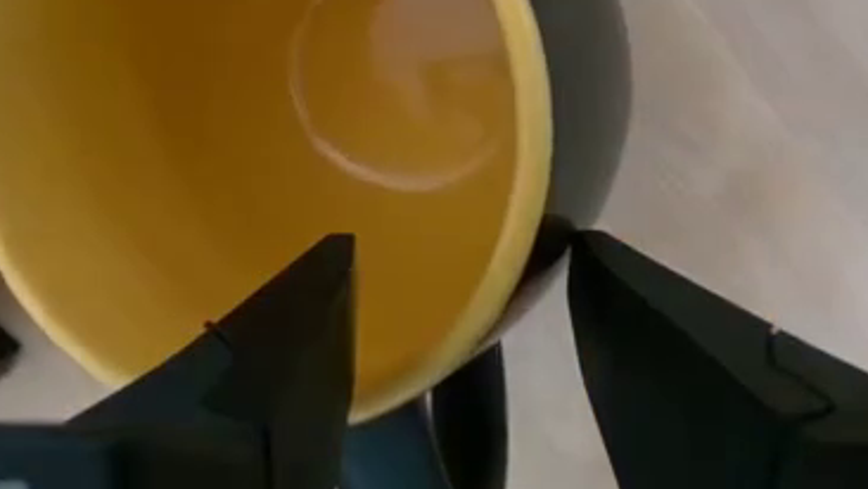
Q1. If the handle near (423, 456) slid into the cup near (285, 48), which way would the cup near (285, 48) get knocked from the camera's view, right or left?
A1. left

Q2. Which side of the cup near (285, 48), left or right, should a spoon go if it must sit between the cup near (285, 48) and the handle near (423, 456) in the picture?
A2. right

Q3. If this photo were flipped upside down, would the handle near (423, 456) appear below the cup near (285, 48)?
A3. no

